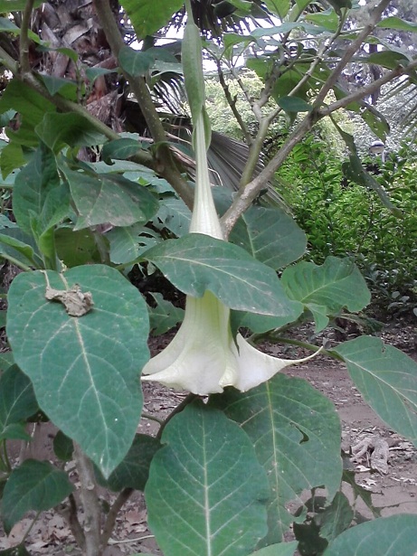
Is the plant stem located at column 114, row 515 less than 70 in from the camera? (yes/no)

Yes

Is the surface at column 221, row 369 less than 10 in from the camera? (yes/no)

No

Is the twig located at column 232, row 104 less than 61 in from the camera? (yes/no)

Yes

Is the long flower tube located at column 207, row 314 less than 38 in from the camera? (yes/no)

Yes

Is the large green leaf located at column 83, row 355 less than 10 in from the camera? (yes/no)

No

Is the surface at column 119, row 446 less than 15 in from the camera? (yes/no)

No

